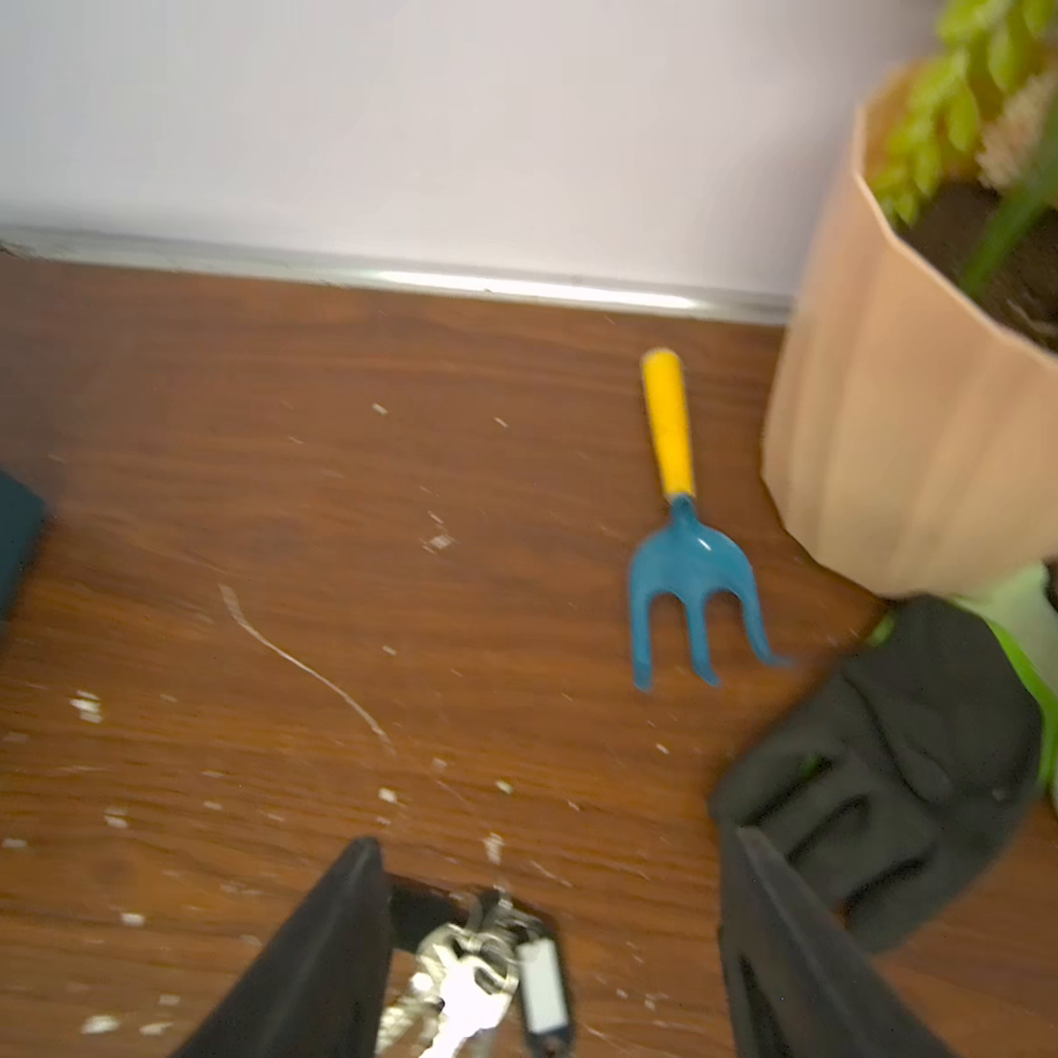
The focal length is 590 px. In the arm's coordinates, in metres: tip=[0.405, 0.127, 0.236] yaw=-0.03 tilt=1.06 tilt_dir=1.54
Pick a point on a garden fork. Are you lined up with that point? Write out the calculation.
Garden fork: at (683, 519)
Where the gripper would land if it went straight down: (515, 927)
Gap right in the image ≈ 0.102 m
Gap up in the image ≈ 0.197 m
Image right, in the arm's axes = (cos(yaw), sin(yaw)) = (cos(-0.03), sin(-0.03)) = (1.000, -0.030)
Image up, in the arm's axes = (-sin(yaw), cos(yaw)) = (0.030, 1.000)
Move = gap right * image right + gap up * image up = 0.102 * (1.000, -0.030) + 0.197 * (0.030, 1.000) = (0.108, 0.194) m
Target = tip + move = (0.405, 0.127) + (0.108, 0.194) = (0.513, 0.321) m
Distance to move = sqrt(0.108^2 + 0.194^2) = 0.222 m
Lined up (within 0.02 m)? 0.222 >= 0.02, so no
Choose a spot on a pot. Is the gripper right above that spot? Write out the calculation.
Pot: at (941, 441)
Where the gripper would land if it went straight down: (515, 927)
Gap right in the image ≈ 0.168 m
Gap up in the image ≈ 0.148 m
Image right, in the arm's axes = (cos(yaw), sin(yaw)) = (cos(-0.03), sin(-0.03)) = (1.000, -0.030)
Image up, in the arm's axes = (-sin(yaw), cos(yaw)) = (0.030, 1.000)
Move = gap right * image right + gap up * image up = 0.168 * (1.000, -0.030) + 0.148 * (0.030, 1.000) = (0.172, 0.143) m
Target = tip + move = (0.405, 0.127) + (0.172, 0.143) = (0.577, 0.270) m
Distance to move = sqrt(0.172^2 + 0.143^2) = 0.224 m
Lined up (within 0.02 m)? 0.224 >= 0.02, so no
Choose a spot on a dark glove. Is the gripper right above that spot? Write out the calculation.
Dark glove: at (896, 760)
Where the gripper would land if it went straight down: (515, 927)
Gap right in the image ≈ 0.186 m
Gap up in the image ≈ 0.065 m
Image right, in the arm's axes = (cos(yaw), sin(yaw)) = (cos(-0.03), sin(-0.03)) = (1.000, -0.030)
Image up, in the arm's axes = (-sin(yaw), cos(yaw)) = (0.030, 1.000)
Move = gap right * image right + gap up * image up = 0.186 * (1.000, -0.030) + 0.065 * (0.030, 1.000) = (0.188, 0.059) m
Target = tip + move = (0.405, 0.127) + (0.188, 0.059) = (0.593, 0.186) m
Distance to move = sqrt(0.188^2 + 0.059^2) = 0.197 m
Lined up (within 0.02 m)? 0.197 >= 0.02, so no
